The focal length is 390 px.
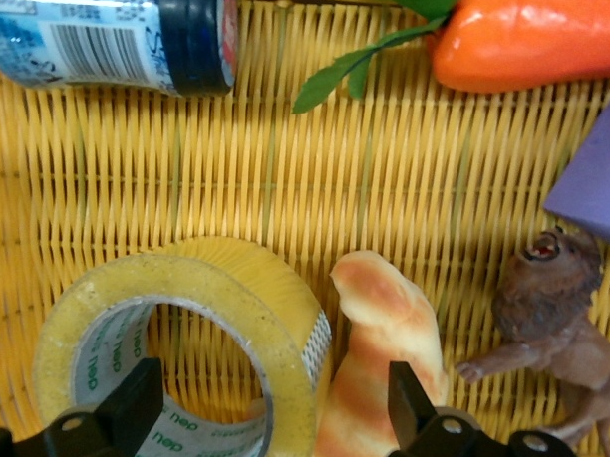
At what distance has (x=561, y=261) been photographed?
0.504 ft

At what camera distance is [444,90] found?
0.548 ft

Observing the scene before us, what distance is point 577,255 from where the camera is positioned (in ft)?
0.504

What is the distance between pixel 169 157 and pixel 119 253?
0.176 feet

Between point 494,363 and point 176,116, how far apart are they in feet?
0.583

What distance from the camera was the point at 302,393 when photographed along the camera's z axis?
0.420 ft

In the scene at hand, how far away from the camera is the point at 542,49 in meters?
0.135

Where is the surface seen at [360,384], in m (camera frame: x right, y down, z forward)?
(0.024, 0.068, 0.168)

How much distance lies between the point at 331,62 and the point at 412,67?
0.115ft

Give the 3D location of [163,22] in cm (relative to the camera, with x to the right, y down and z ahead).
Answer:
(-4.5, -6.5, 12.1)

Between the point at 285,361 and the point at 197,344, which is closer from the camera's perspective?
the point at 285,361

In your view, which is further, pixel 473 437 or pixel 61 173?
pixel 61 173

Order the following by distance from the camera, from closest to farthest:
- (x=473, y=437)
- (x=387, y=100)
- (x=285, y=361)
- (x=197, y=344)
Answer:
(x=473, y=437) < (x=285, y=361) < (x=387, y=100) < (x=197, y=344)

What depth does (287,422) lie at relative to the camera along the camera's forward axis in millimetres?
130

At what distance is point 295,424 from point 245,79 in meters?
0.139

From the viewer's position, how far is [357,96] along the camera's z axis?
0.547 ft

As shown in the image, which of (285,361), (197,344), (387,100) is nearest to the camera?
(285,361)

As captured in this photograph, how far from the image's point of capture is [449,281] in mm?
187

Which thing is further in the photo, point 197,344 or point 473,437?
point 197,344

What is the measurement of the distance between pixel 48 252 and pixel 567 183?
24.4 cm

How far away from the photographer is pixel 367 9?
0.527 ft

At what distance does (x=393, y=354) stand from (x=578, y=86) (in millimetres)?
143

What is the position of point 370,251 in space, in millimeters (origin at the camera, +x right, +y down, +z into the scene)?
(30, 11, 180)
